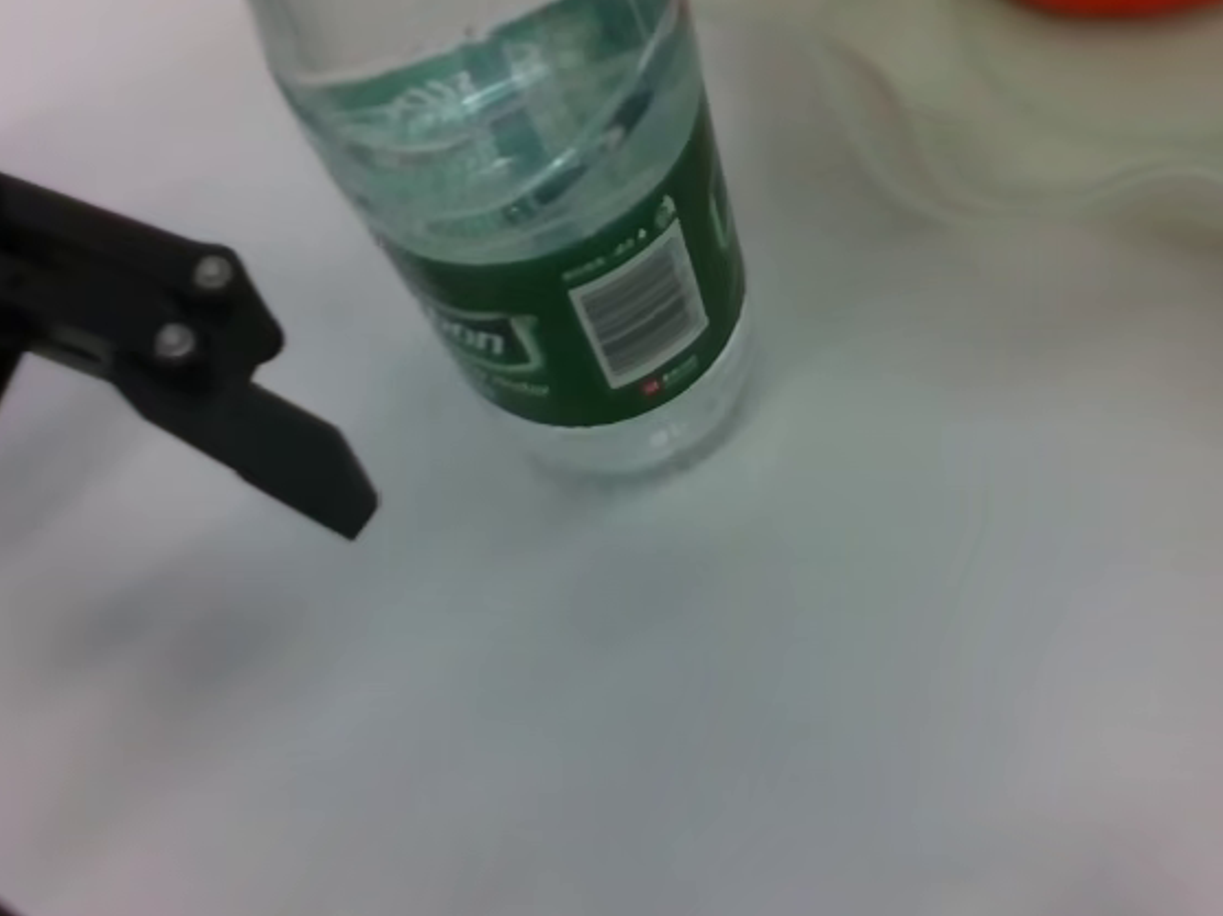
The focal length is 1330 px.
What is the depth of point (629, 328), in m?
0.215
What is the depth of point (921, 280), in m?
0.283
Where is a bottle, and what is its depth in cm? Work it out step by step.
Position in the image: (598, 253)
Edges: (371, 234), (719, 161)
Apparent size = √((719 − 371)² + (234 − 161)²) = 356 px
Physical size ≈ 5.5 cm
Distance = focal length × physical size ÷ apparent size = 1330 × 5.5 ÷ 356 = 20.5 cm
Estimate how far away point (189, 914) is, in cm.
24.6
